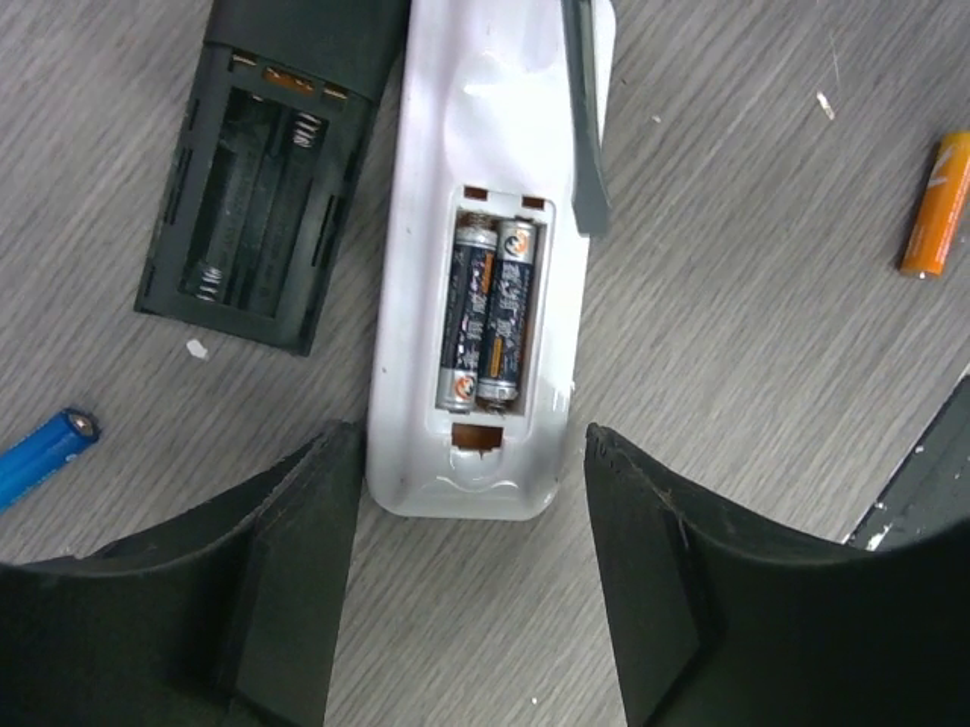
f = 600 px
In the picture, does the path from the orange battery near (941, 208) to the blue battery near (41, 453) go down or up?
Down.
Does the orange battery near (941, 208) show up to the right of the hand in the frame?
Yes.
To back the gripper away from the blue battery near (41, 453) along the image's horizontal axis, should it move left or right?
Right.
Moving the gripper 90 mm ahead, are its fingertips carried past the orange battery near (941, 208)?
Yes.
